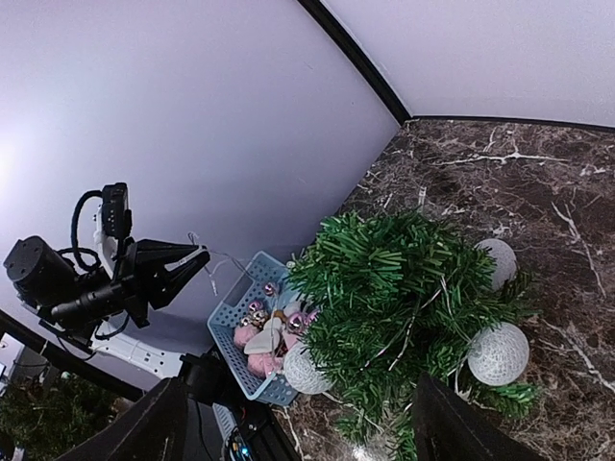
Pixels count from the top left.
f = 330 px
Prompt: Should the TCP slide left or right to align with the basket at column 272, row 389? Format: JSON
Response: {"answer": "left"}

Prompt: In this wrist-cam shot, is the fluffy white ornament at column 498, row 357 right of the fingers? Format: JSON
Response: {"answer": true}

